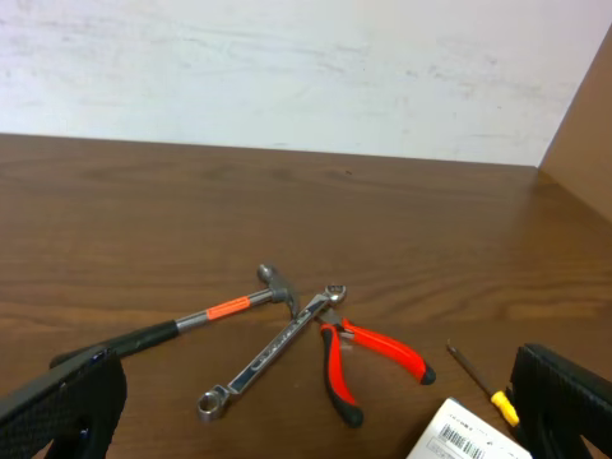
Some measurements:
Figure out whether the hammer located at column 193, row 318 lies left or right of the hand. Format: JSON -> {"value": "left"}
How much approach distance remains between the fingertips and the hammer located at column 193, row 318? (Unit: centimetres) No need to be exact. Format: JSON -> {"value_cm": 18}
